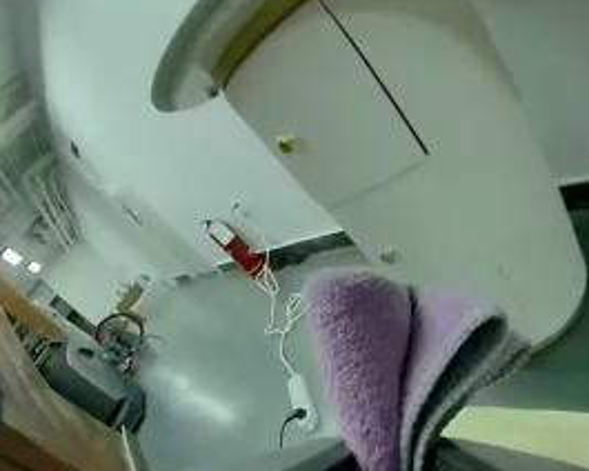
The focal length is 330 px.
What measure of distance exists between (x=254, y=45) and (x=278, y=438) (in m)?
1.009

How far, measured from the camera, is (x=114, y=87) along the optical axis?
1794mm

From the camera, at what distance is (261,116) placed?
17.36 inches

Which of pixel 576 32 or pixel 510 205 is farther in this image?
pixel 576 32

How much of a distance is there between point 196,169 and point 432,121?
5.560 feet

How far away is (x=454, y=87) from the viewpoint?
1.144 ft

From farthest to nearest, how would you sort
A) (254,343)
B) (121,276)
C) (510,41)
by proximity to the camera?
(121,276), (254,343), (510,41)

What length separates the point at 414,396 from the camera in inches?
3.31

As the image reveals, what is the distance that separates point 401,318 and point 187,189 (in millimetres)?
2223

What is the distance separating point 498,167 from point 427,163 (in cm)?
10.6

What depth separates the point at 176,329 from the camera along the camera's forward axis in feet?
8.854

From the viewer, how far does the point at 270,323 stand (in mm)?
1564

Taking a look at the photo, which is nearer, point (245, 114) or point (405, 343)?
point (405, 343)

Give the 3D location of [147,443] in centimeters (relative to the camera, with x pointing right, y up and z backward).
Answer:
(-84.1, -106.5, -162.6)

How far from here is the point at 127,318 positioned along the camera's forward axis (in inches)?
150.84

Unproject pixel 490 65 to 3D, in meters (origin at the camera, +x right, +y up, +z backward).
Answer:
(0.237, 0.230, -0.362)

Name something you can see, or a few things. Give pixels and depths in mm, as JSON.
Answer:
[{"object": "white curved counter", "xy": [390, 74], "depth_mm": 345}, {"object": "cloth", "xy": [356, 369], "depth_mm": 90}]

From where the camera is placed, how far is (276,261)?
6.609 feet
